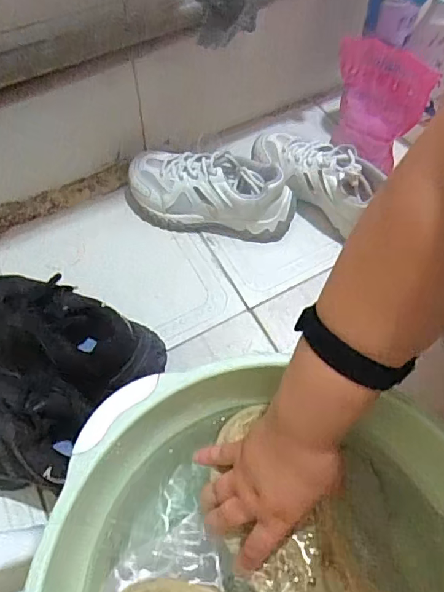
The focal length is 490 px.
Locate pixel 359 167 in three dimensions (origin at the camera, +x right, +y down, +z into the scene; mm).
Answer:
(184, -173, 637)

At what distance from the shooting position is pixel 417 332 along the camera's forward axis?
0.31 metres

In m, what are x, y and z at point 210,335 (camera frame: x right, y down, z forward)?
(-0.014, 0.048, 0.619)

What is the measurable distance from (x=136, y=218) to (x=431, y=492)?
0.49 metres

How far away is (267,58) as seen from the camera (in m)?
0.68

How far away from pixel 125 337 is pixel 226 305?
0.511 feet

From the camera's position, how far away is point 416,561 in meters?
0.45

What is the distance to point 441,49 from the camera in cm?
63.0

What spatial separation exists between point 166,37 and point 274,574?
0.56m

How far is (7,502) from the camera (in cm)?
53.8

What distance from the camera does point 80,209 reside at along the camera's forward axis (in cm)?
72.1

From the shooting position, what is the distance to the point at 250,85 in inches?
28.90

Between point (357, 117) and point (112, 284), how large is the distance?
41.1 centimetres

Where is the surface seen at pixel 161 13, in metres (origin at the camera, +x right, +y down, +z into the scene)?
(-0.067, -0.314, 0.510)

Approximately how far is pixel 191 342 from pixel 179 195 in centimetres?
20.0

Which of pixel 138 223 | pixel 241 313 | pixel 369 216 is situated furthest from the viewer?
pixel 138 223

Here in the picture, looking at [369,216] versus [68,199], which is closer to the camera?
[369,216]

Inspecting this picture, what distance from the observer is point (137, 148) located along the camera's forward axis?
709 millimetres

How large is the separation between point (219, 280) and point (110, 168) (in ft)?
0.84

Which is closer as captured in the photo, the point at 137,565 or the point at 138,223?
the point at 137,565

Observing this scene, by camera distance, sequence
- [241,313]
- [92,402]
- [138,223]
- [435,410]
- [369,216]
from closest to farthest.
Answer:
[369,216], [92,402], [435,410], [241,313], [138,223]

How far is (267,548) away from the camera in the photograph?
0.42 metres

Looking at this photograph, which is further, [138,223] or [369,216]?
[138,223]
